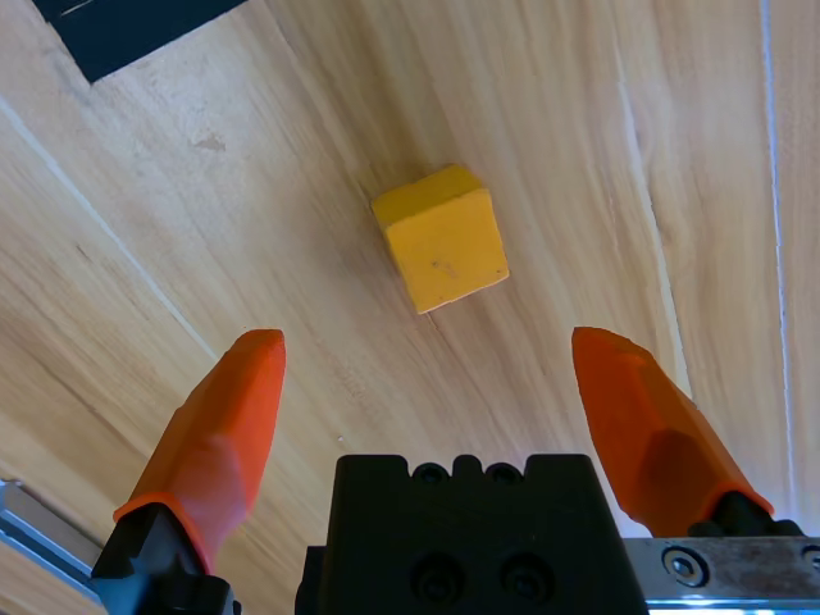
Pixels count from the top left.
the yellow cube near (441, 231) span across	41mm
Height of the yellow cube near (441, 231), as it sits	39mm
